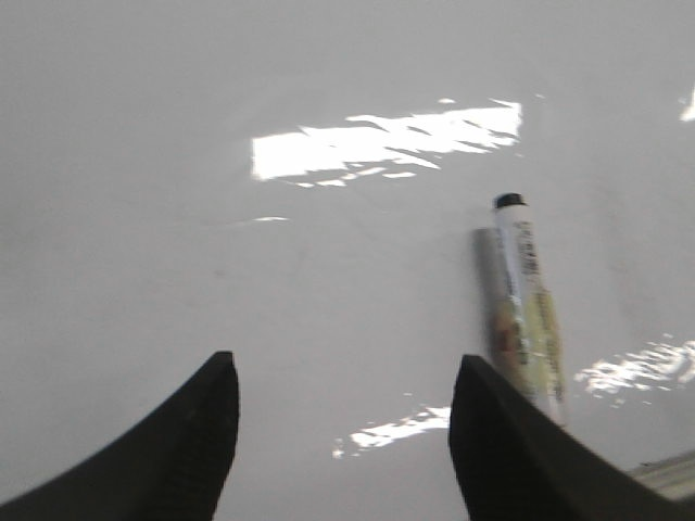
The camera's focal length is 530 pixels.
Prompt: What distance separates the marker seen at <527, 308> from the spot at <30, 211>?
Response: 23.4 centimeters

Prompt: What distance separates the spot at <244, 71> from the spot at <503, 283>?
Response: 17.6 centimeters

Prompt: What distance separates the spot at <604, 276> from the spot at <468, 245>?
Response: 7.8 centimeters

